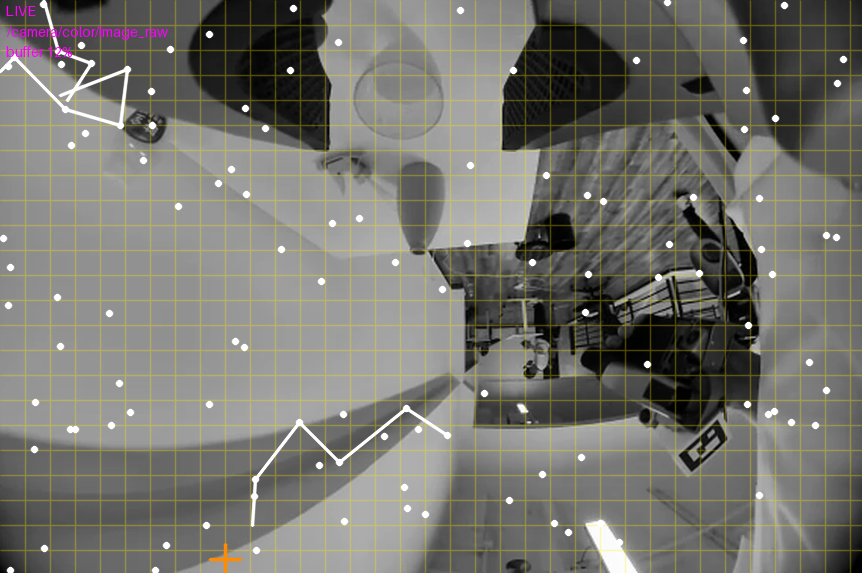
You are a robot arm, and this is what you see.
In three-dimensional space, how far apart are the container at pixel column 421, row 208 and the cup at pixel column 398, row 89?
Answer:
16.7 cm.
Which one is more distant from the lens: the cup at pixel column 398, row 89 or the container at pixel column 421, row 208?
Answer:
The container.
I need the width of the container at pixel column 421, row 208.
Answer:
6.9 cm.
